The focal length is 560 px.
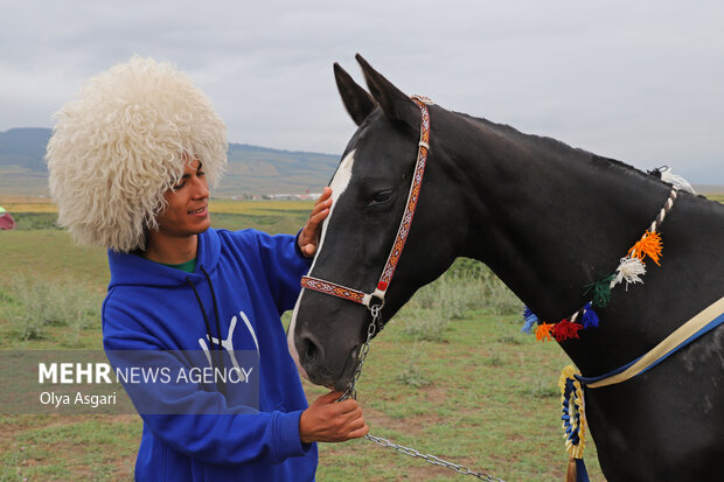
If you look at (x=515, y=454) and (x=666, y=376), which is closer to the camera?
(x=666, y=376)

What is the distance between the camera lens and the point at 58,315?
10.0 m

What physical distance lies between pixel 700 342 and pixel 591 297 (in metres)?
0.40

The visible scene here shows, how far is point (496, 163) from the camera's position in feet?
7.47

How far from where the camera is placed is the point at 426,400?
7.09m

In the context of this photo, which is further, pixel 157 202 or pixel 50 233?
pixel 50 233

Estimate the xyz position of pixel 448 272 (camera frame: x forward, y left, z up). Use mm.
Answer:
(15703, -2419, -877)

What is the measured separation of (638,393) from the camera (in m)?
2.12

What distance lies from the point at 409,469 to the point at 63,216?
4.16 metres

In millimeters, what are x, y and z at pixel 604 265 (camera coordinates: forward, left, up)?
(2242, -962, -97)

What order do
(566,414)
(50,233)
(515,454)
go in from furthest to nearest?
(50,233), (515,454), (566,414)

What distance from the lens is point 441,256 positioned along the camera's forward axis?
7.40 ft

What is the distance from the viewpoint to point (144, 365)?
79.1 inches

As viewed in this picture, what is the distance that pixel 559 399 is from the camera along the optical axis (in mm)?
6930

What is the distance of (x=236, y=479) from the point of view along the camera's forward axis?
221 cm

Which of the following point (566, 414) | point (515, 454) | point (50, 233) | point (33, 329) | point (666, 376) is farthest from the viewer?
point (50, 233)

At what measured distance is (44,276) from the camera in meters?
14.3

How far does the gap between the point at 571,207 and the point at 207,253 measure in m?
1.55

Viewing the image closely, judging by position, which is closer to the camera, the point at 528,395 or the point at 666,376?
the point at 666,376

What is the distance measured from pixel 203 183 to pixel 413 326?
27.4 feet

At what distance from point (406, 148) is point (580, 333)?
3.33ft

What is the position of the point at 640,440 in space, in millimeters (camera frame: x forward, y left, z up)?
(2094, -1032, -740)

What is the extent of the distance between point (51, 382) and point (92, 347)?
121cm
